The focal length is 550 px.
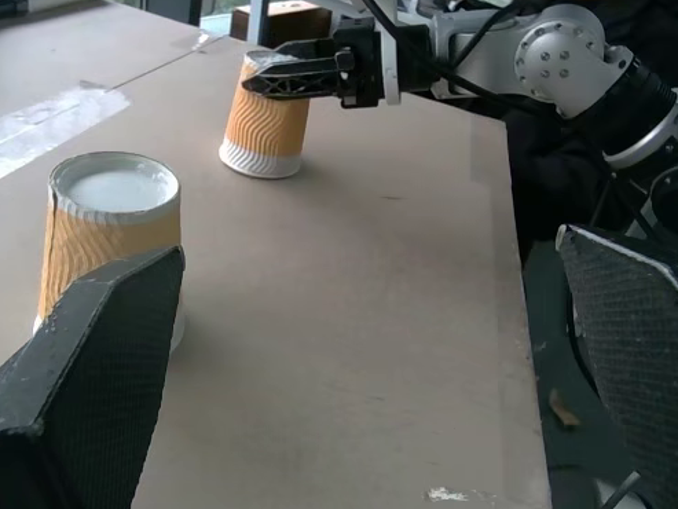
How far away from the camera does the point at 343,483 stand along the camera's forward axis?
230mm

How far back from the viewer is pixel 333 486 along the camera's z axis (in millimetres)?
228

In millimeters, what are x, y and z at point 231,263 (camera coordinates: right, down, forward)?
(-66, 5, 332)

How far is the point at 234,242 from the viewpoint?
0.35 meters

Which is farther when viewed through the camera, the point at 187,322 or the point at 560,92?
the point at 560,92

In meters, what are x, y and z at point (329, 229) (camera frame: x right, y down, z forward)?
(-0.007, -0.018, 0.388)

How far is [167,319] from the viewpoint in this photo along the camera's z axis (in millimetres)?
95

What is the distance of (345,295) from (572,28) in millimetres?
218

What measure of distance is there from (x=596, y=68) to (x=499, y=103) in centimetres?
6.2

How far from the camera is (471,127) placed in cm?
64.0

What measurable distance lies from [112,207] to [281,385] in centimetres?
11.6

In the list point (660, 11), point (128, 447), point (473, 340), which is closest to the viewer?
point (128, 447)

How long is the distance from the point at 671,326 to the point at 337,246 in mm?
305

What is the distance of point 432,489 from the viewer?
0.24 meters

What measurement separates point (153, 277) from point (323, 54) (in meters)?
0.33

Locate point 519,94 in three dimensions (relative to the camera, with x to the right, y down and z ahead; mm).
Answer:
(127, -113, 380)

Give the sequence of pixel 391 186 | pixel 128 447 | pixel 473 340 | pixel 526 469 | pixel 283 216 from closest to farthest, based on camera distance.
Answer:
pixel 128 447, pixel 526 469, pixel 473 340, pixel 283 216, pixel 391 186

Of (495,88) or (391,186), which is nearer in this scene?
(495,88)

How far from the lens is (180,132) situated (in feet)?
1.49

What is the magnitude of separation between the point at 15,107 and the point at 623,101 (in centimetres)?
45.0

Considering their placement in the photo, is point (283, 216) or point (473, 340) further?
point (283, 216)

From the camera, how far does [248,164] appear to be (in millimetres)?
420

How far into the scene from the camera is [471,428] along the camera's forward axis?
272 millimetres
